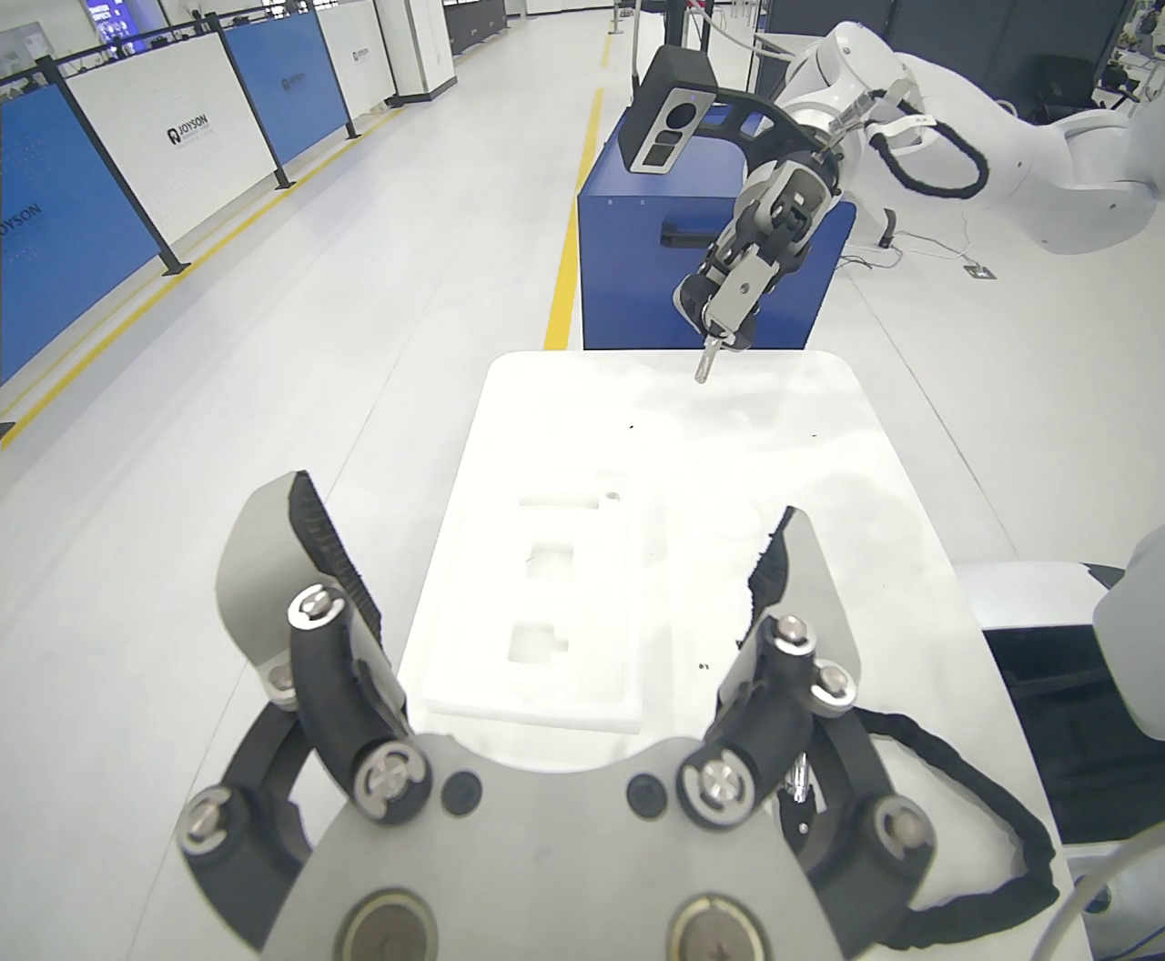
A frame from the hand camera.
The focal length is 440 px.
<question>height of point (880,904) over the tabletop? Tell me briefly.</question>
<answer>It's 368 mm up.</answer>
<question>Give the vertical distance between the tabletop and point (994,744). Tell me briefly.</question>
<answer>It's 0 mm up.</answer>
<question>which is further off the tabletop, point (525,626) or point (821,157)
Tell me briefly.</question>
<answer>Point (821,157) is higher.</answer>
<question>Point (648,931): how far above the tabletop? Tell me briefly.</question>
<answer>Its height is 379 mm.</answer>
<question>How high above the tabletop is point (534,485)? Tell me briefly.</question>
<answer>Its height is 29 mm.</answer>
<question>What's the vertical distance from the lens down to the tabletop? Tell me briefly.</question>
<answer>It's 447 mm up.</answer>
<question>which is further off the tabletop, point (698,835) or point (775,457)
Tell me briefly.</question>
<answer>Point (698,835) is higher.</answer>
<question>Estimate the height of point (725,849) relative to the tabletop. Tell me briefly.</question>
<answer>It's 377 mm up.</answer>
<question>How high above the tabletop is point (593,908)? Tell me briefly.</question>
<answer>It's 379 mm up.</answer>
